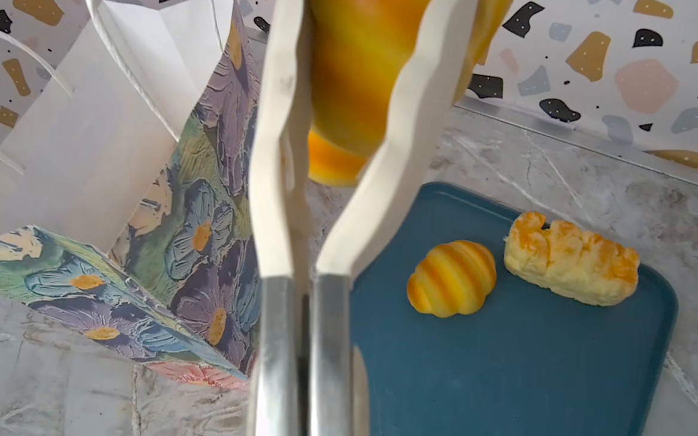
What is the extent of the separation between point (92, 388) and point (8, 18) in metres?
0.48

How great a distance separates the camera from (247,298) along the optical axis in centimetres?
32.1

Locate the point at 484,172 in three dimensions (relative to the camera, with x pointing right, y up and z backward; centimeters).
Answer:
(16.2, 5.0, -51.6)

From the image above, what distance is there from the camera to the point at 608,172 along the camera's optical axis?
0.50 m

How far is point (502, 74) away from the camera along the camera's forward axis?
55.8 centimetres

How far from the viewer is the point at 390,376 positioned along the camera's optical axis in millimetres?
390

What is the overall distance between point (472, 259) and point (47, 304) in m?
0.35

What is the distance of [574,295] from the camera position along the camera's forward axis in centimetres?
41.0

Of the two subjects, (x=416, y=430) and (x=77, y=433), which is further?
(x=77, y=433)

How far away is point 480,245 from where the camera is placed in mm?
426

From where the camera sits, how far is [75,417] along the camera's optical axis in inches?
15.69

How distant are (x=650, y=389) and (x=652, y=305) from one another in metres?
0.08

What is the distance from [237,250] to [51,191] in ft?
0.43

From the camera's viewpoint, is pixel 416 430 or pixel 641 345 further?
pixel 641 345

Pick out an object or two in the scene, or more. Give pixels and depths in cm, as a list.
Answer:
- small roll [453,279]: 39.4 cm

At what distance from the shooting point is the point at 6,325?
46.5cm

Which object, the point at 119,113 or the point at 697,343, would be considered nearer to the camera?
the point at 119,113

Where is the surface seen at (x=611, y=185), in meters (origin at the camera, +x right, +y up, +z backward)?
(0.291, 0.031, -0.489)
